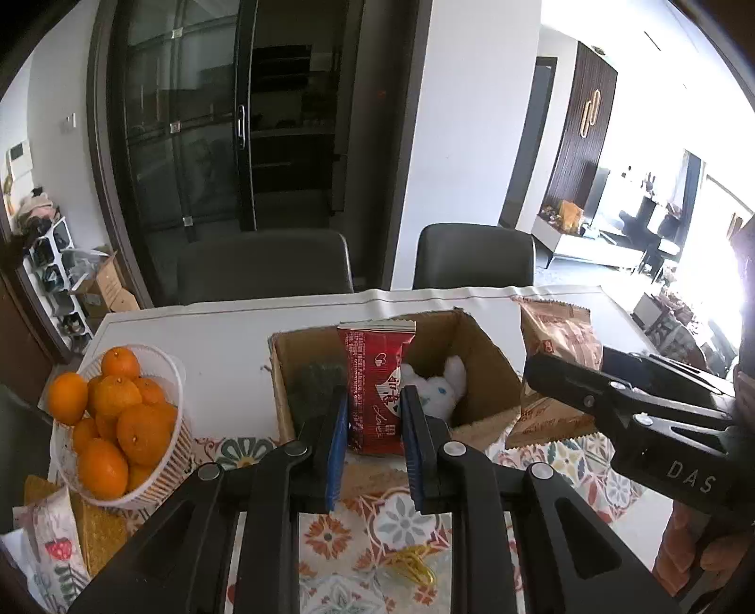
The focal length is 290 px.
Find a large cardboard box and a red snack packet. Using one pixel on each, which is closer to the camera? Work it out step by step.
Large cardboard box: pixel (489, 408), depth ≈ 31.8 cm
Red snack packet: pixel (373, 344), depth ≈ 11.9 cm
Compare the depths: 11.9 < 31.8
Closer to the camera: red snack packet
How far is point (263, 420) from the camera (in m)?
0.37
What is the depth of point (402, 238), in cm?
145.9
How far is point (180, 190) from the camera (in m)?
1.09
